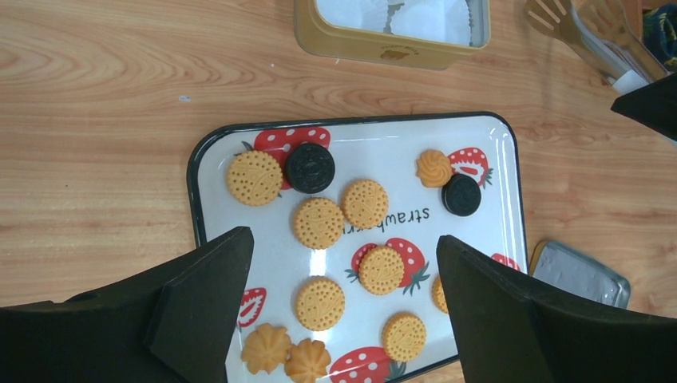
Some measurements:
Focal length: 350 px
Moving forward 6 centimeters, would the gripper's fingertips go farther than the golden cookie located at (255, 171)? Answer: no
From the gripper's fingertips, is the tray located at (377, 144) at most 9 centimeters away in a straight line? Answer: no
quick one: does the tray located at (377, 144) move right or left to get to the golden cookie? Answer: left
